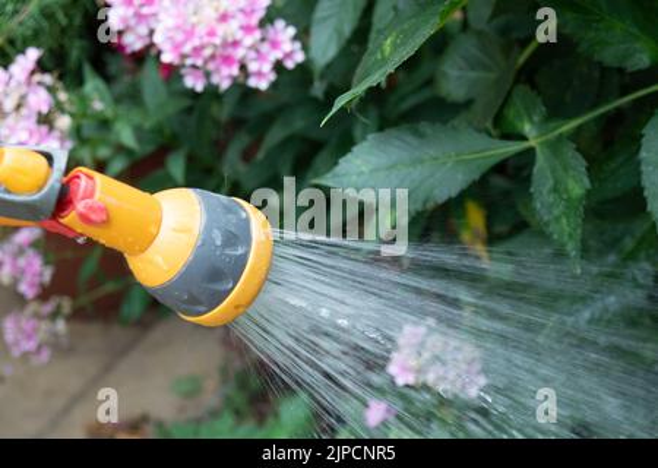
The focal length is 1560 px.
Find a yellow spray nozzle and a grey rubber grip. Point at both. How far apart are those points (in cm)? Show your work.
Yellow spray nozzle: at (176, 242), depth ≈ 71.3 cm
Grey rubber grip: at (211, 258), depth ≈ 71.5 cm
Difference across the image ≈ 1.8 cm
Depth difference = 71.5 - 71.3 = 0.2 cm
Straight-line distance = √(difference across the image² + depth difference²) = √(1.8² + 0.2²) = 1.8 cm
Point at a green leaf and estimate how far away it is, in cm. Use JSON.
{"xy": [421, 161], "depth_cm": 84.5}
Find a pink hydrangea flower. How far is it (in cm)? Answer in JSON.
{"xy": [436, 363], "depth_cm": 88.3}
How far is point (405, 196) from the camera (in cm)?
84.2
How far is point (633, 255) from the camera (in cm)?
87.4
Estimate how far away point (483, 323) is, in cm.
90.5
